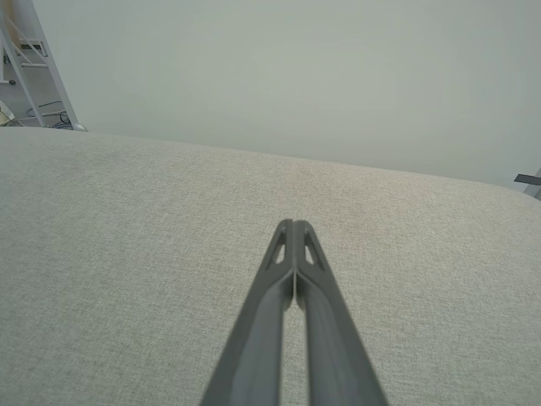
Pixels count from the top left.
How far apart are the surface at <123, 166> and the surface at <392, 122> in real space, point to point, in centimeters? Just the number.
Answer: 51.9
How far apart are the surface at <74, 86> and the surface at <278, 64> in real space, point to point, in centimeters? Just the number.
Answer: 55.1
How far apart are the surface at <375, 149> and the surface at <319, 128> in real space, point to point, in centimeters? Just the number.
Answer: 13.8
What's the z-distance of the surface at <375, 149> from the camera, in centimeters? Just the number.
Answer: 62.6
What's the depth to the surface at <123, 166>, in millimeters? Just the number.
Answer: 397
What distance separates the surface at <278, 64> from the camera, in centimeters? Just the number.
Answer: 56.4
